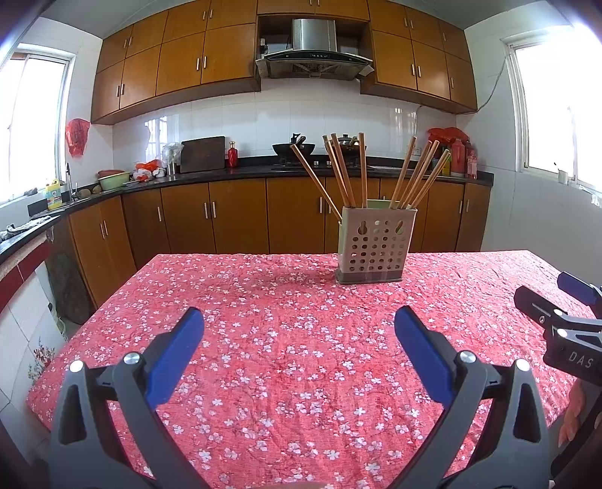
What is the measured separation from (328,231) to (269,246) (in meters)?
0.406

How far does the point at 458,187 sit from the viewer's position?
1461 mm

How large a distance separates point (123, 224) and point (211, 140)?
0.999 metres

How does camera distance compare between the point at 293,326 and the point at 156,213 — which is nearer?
the point at 293,326

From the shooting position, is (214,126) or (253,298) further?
(214,126)

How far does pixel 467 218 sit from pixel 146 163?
2870mm

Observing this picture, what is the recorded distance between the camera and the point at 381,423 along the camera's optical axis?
0.528 ft

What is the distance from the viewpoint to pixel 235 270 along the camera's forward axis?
1.487 ft

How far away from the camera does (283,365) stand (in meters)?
0.239

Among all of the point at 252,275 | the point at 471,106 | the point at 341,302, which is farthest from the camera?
the point at 471,106

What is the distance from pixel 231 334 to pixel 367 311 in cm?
20.1

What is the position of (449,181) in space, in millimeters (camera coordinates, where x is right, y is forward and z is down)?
(1140, 1444, -491)

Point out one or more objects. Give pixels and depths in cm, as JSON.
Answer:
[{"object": "dark kitchen counter", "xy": [263, 173], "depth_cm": 137.7}, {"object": "chopping board", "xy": [202, 154], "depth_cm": 174.3}, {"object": "wok", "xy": [285, 150], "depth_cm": 151.7}, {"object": "beige perforated utensil holder", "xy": [376, 245], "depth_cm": 38.2}, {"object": "red floral tablecloth", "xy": [282, 339], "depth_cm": 28.2}]

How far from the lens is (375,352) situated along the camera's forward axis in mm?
254

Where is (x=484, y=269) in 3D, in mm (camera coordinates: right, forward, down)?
(459, 437, 59)

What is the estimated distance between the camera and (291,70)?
1444mm

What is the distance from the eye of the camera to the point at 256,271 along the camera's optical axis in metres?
0.454

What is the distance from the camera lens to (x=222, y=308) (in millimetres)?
338
